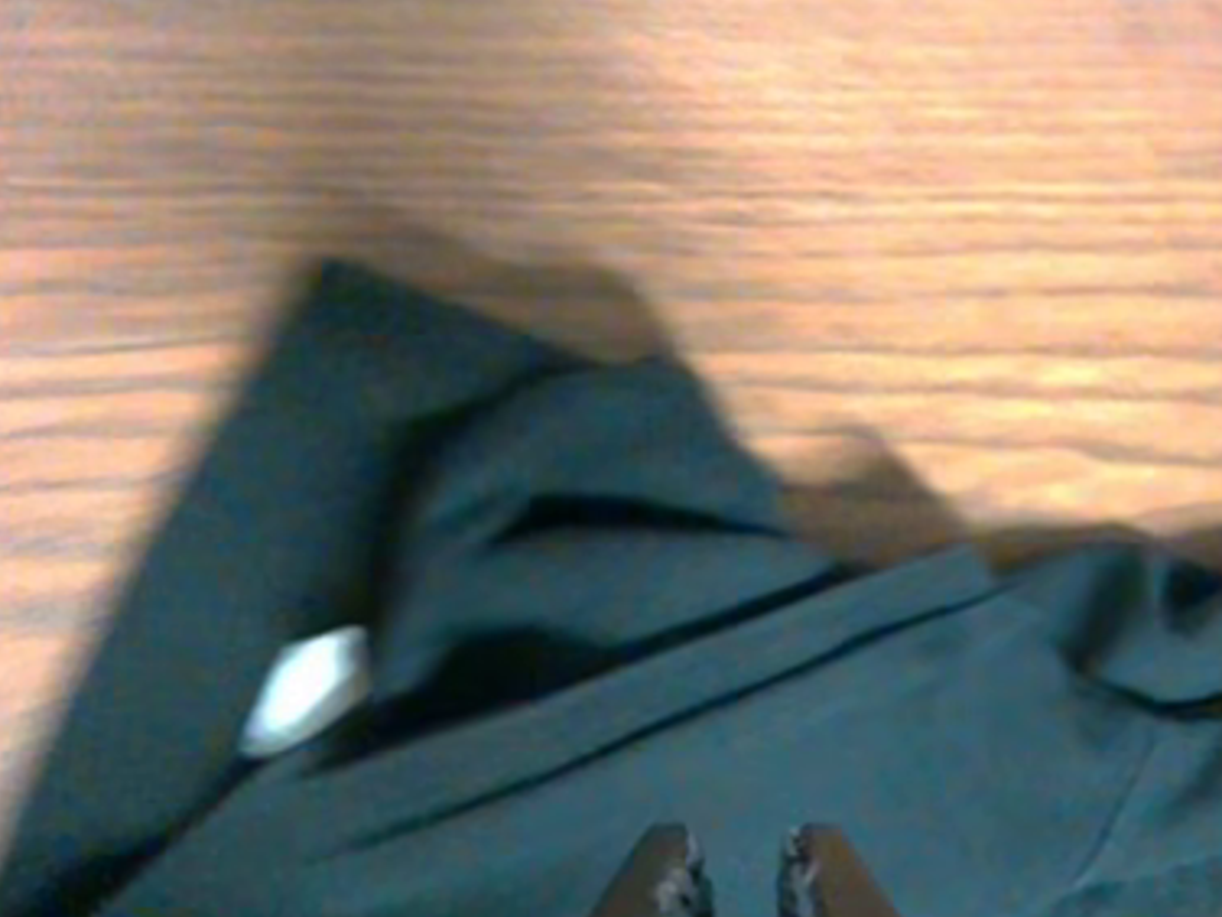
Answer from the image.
Measured across, the small white tag at (316,687) comes to 17mm.
